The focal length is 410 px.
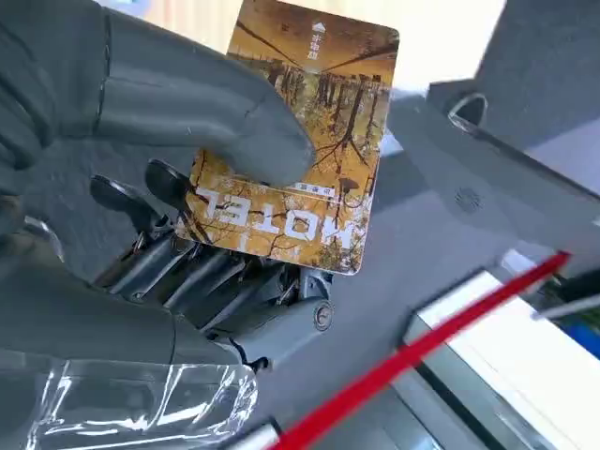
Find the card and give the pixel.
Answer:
(345, 141)

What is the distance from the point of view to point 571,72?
234.0 centimetres

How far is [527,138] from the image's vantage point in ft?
8.261

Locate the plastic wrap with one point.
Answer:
[135, 407]

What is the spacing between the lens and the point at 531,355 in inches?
116.63

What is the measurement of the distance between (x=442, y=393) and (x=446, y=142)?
2535 millimetres

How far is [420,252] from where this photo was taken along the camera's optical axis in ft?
8.891

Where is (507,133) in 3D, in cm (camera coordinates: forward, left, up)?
(233.2, -119.2, 52.5)

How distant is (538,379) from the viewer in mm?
2822

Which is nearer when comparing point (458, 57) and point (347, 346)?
point (458, 57)

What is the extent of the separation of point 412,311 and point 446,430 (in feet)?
3.426

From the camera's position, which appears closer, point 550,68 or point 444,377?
point 550,68

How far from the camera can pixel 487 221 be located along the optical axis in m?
1.331

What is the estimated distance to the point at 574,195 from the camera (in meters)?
1.218

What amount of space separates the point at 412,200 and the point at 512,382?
5.202 ft

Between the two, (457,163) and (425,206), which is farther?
(425,206)

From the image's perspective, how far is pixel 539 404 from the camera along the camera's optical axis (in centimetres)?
268.4

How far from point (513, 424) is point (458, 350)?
565 mm

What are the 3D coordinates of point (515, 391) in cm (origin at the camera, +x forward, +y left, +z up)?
(273.8, -146.0, -113.1)
